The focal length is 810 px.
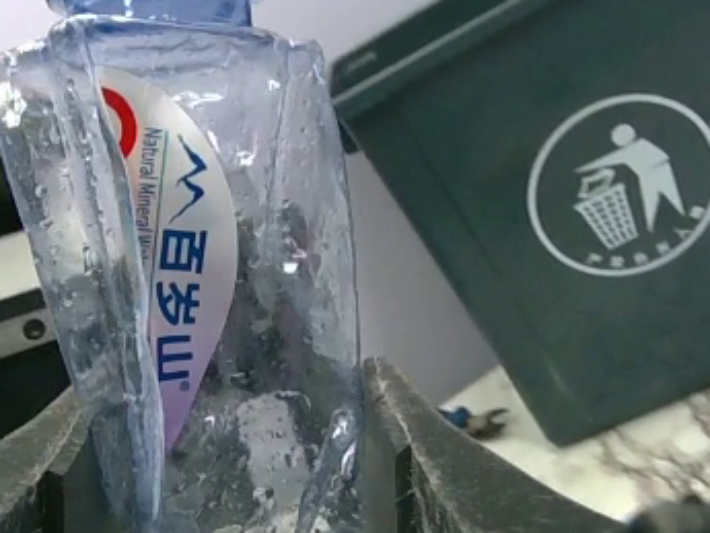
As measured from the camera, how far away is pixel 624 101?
1.795 feet

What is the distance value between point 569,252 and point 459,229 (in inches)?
3.15

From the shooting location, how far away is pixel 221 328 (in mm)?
109

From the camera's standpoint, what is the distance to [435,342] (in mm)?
848

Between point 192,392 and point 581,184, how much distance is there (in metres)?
0.500

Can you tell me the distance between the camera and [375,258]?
0.818 metres

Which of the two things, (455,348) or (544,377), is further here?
(455,348)

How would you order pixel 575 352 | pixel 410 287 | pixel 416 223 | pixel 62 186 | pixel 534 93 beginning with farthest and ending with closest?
1. pixel 410 287
2. pixel 575 352
3. pixel 416 223
4. pixel 534 93
5. pixel 62 186

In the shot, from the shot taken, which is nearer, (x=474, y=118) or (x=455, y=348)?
(x=474, y=118)

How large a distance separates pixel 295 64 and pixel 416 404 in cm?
5.1

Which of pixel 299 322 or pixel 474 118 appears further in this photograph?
pixel 474 118

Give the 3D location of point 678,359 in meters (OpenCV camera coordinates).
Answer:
(0.244, 0.071, 0.632)

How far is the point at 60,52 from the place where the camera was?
3.83 inches

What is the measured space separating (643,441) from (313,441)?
0.576 m

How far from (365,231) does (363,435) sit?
69.1cm

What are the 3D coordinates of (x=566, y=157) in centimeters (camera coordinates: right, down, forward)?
(14.3, -7.4, 56.1)

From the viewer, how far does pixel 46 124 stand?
0.318 ft

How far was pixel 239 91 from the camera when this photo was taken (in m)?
0.107

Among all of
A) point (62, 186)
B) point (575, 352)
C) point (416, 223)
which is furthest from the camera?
point (575, 352)

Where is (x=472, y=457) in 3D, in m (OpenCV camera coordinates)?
(0.014, 0.023, 0.097)

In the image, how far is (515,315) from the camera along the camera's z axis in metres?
0.615

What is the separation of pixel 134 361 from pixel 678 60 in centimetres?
51.5

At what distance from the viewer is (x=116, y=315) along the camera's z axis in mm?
102
